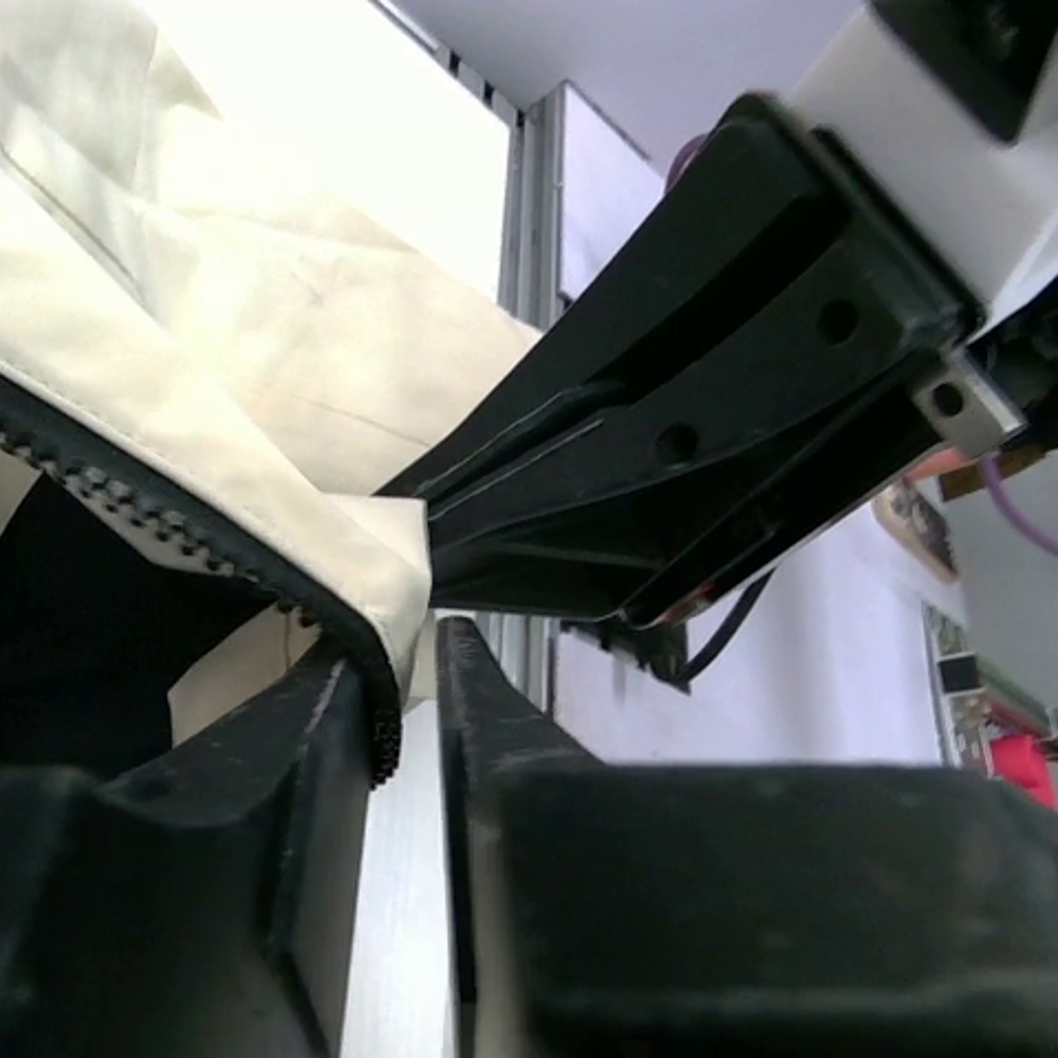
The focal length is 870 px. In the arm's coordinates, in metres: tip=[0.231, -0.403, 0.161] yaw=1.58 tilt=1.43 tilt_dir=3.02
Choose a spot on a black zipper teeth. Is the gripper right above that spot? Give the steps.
Black zipper teeth: at (89, 483)
Where the gripper would land: (406, 634)
Gap right in the picture ≈ -0.057 m
Gap up in the picture ≈ 0.006 m
Picture right, in the arm's axes = (cos(yaw), sin(yaw)) = (cos(1.58), sin(1.58)) = (-0.009, 1.000)
Picture up, in the arm's axes = (-sin(yaw), cos(yaw)) = (-1.000, -0.009)
Move = gap right · picture right + gap up · picture up = -0.057 · (-0.009, 1.000) + 0.006 · (-1.000, -0.009) = (-0.005, -0.057) m
Goal = tip + move = (0.231, -0.403) + (-0.005, -0.057) = (0.226, -0.460) m
Distance to move = √((-0.005)² + (-0.057)²) = 0.057 m
Lined up (within 0.02 m)? 0.057 ≥ 0.02, so no
